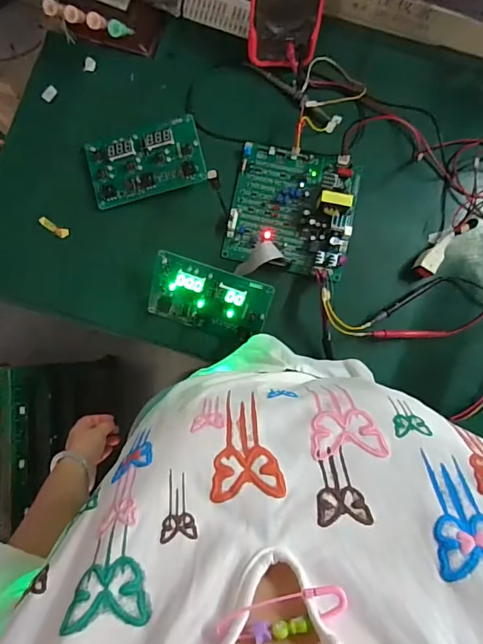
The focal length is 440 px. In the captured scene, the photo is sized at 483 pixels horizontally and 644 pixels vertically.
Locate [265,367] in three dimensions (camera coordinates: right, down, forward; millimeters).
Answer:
(26, 51, 491)

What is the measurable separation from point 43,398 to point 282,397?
0.737m

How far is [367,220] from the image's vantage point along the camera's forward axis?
2.313ft

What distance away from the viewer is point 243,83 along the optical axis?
669 millimetres

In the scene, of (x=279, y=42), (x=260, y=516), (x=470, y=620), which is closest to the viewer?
(x=470, y=620)

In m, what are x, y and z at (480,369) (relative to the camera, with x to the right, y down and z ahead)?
(0.351, 0.070, 0.648)

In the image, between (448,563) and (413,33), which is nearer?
(448,563)

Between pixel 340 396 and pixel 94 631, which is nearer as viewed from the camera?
pixel 94 631

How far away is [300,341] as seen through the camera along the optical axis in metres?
0.636

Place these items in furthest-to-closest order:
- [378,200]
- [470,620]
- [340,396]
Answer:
[378,200], [340,396], [470,620]

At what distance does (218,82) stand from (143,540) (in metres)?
0.653

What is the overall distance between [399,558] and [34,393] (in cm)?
82.3

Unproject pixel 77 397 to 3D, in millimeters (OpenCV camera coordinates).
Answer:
(-375, 174, 1008)

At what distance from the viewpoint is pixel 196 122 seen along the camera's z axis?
2.179 feet

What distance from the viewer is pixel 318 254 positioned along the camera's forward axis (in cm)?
62.6

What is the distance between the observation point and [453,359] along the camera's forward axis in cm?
64.7

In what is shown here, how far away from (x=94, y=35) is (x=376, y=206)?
0.502 m

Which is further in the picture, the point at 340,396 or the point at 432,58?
the point at 432,58

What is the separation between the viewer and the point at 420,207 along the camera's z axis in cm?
66.7

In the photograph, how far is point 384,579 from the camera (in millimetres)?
206

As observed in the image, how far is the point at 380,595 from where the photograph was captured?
0.655ft

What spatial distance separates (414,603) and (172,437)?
152 millimetres

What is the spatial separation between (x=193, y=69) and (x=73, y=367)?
0.657 meters
